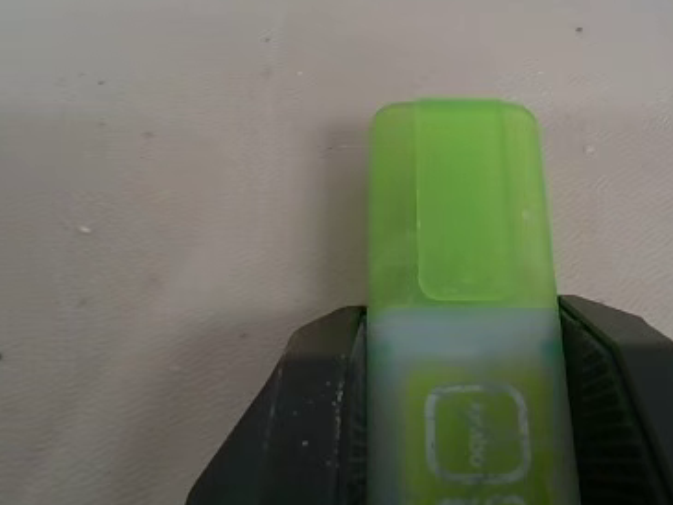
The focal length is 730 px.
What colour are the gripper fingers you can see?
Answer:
They are black.
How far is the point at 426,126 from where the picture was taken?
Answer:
9.8 cm
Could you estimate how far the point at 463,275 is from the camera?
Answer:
8.8 cm
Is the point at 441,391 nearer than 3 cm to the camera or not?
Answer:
no
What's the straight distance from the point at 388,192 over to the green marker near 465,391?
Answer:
2.9 cm
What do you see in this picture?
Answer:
I see an object with a rounded end between my dark gripper fingers, above a pale surface.
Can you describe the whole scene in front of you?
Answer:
My two gripper fingers come in from the bottom of the view, with a smooth, round-cornered object between them. The object has a plain end section and a printed part with a rounded-square outline on it. Behind it is a plain, lightly textured surface with small specks and soft shadows.
